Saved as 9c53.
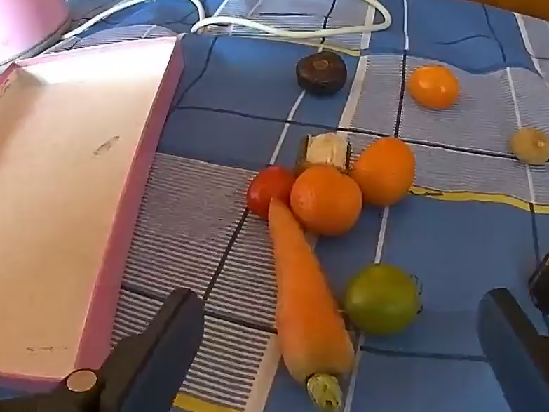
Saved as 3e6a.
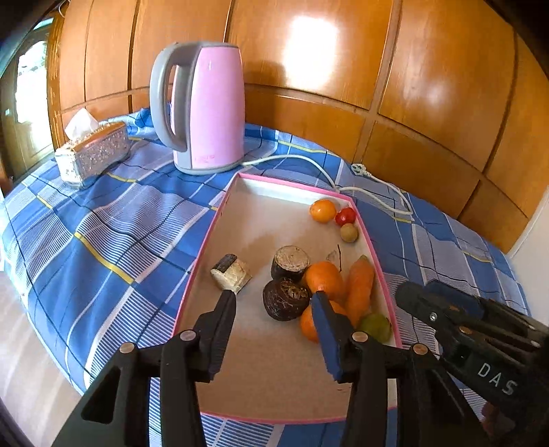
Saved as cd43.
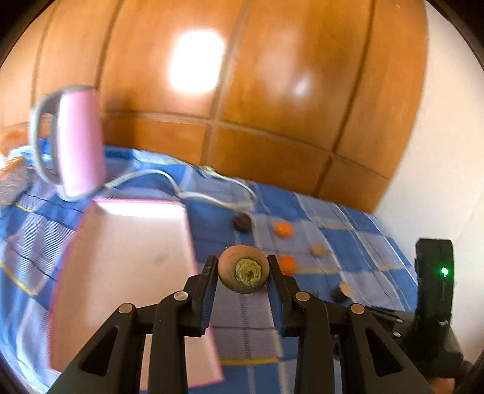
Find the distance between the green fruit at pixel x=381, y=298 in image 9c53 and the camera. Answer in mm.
~179 millimeters
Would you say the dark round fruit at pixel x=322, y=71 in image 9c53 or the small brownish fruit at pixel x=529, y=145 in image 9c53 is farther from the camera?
the dark round fruit
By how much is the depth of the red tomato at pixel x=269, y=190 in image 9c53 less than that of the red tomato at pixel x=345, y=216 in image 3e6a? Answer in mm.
55 millimeters
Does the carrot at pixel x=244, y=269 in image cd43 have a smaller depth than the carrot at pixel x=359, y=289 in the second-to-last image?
yes
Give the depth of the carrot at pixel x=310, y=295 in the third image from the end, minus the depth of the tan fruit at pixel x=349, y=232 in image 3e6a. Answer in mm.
-87 millimeters
